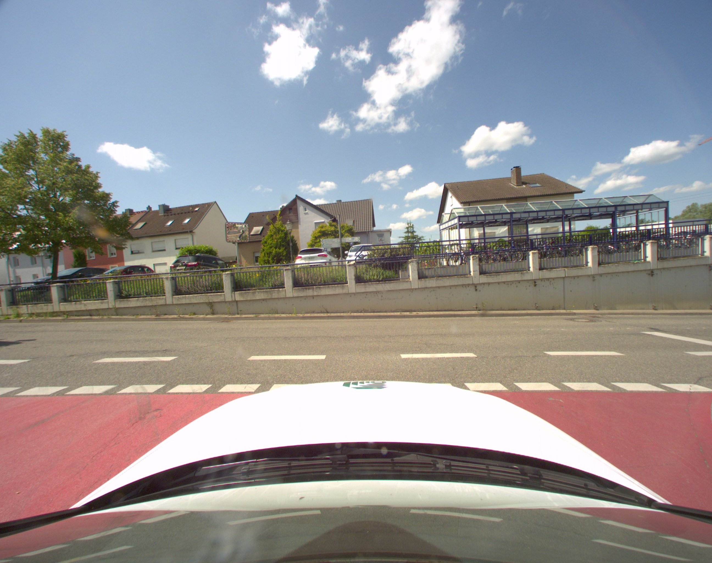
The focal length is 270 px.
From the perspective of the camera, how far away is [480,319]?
31.9 feet

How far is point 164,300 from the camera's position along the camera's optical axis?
36.5 feet

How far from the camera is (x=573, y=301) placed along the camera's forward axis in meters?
11.3

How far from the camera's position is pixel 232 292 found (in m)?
11.0

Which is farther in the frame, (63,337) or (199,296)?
(199,296)

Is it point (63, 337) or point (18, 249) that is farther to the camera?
point (18, 249)

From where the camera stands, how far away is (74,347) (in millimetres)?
6427

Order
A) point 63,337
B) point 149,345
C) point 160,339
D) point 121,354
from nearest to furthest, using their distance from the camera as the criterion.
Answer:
1. point 121,354
2. point 149,345
3. point 160,339
4. point 63,337

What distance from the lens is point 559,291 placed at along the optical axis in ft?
37.0

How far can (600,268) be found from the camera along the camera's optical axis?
11187mm

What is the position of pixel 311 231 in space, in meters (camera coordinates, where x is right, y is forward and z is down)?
(-5.86, 31.22, -5.66)

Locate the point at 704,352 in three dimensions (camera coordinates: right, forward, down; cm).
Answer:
(715, 554, 148)

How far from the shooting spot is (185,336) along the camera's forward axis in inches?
294

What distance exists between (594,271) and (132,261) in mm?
48319

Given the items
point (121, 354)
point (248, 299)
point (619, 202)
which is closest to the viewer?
point (121, 354)

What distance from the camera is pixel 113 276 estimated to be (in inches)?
501

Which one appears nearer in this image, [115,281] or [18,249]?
[115,281]

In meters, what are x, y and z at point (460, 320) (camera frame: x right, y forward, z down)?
(3.65, 9.78, 1.46)

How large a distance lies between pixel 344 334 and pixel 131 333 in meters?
6.73

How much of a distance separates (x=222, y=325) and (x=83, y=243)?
1129 cm

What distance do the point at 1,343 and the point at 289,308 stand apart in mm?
7810

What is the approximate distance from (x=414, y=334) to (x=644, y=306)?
11.4 m

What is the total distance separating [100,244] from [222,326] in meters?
13.8
